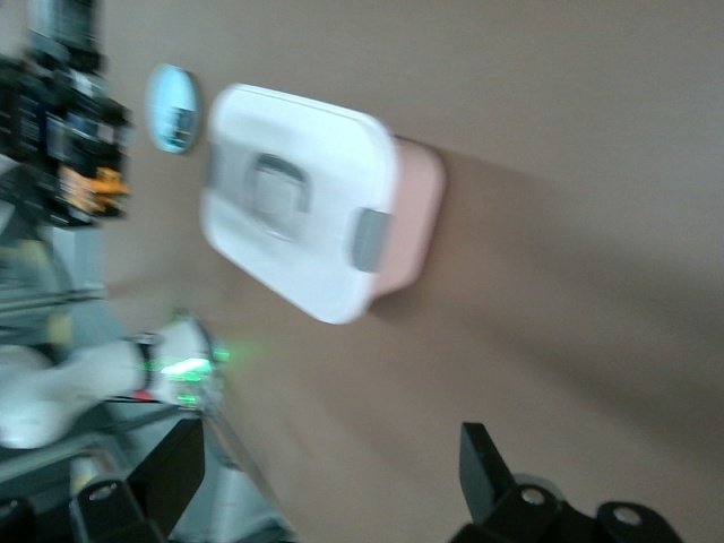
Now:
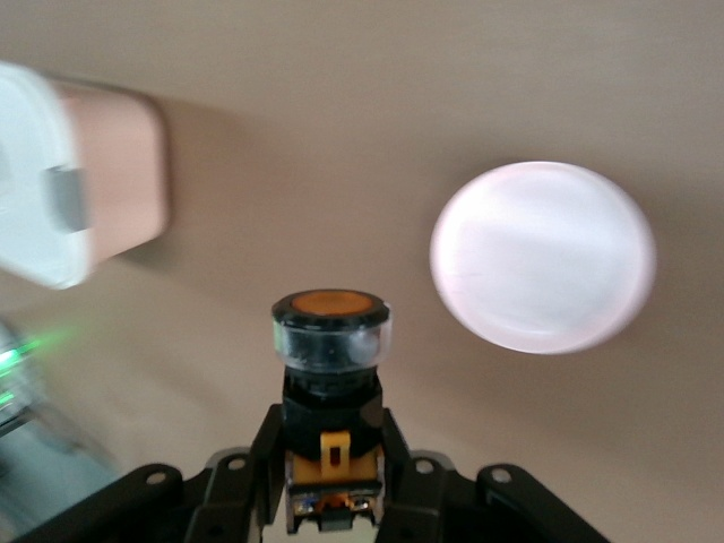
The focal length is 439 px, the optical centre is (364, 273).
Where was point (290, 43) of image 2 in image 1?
[633, 118]
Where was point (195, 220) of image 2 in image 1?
[449, 277]
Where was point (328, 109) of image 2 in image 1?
[667, 190]
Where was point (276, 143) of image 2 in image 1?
[581, 216]
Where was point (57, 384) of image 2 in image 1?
[236, 399]
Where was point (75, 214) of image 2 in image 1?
[371, 255]
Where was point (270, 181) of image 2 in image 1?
[561, 254]
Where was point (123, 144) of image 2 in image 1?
[415, 193]
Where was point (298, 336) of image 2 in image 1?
moved
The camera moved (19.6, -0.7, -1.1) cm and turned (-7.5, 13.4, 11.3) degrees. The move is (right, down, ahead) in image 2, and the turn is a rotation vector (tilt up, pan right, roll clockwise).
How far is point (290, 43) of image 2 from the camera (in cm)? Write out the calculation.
In image 1: (633, 118)
Lens distortion: small
With the camera's turn undone = (633, 118) rotated by (7.5, -13.4, -11.3) degrees = (481, 30)
Shift in x = 481 - 290 = 191 px
Pixels from centre = 481 - 364 = 117 px
Depth = (focal length × move right - pixels from centre × move ahead) / shift = (439 × 19.6 - 117 × (-1.1)) / 191 = (8604.4 - (-128.7)) / 191 = 8733.1 / 191 = 45.7 cm
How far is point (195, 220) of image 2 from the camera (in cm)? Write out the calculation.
In image 1: (449, 277)
Lens distortion: small
With the camera's turn undone = (449, 277) rotated by (7.5, -13.4, -11.3) degrees = (340, 213)
Shift in x = 340 - 195 = 145 px
Pixels from centre = 340 - 364 = -24 px
Depth = (focal length × move right - pixels from centre × move ahead) / shift = (439 × 19.6 - (-24) × (-1.1)) / 145 = (8604.4 - 26.4) / 145 = 8578 / 145 = 59.2 cm
